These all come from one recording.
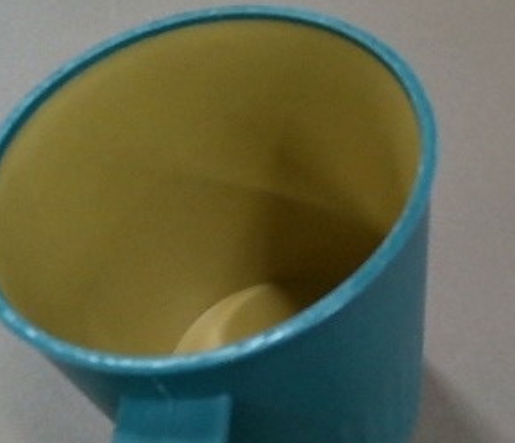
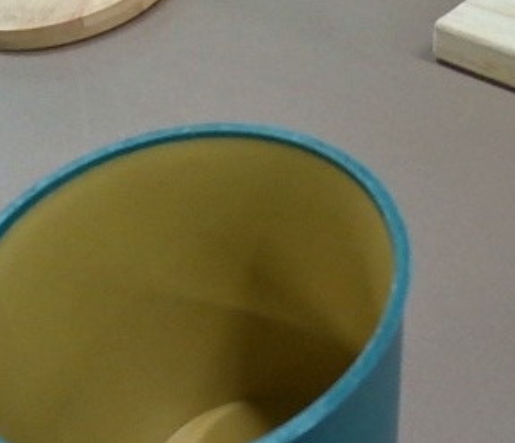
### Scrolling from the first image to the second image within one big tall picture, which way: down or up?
Up

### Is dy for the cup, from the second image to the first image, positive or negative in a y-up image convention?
Positive

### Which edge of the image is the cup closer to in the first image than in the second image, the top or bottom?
Top

